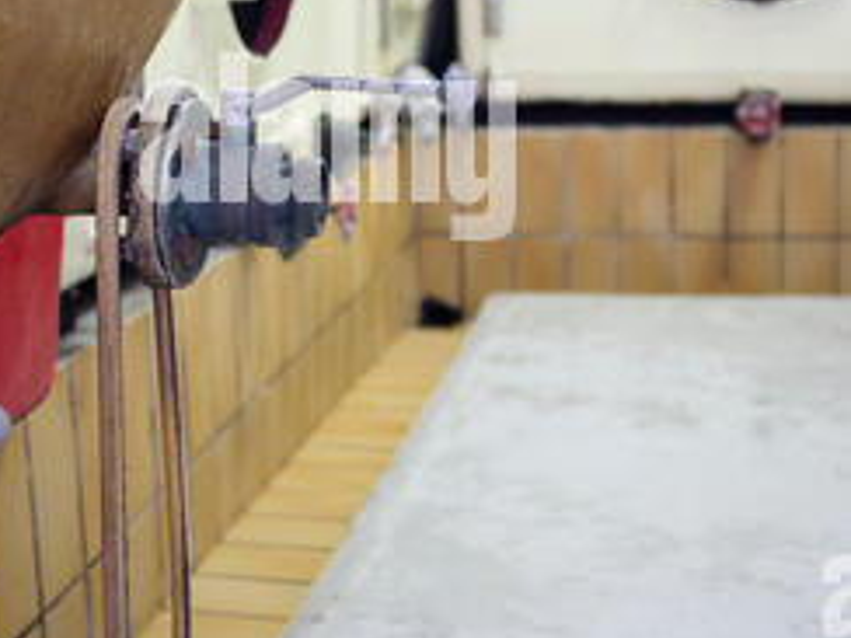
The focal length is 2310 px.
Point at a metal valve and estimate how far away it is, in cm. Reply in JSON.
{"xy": [235, 172], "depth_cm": 193.4}
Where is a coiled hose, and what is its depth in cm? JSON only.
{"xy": [113, 496], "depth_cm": 190.6}
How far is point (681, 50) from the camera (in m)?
4.392
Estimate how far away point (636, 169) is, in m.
4.676
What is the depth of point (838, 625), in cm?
249.2
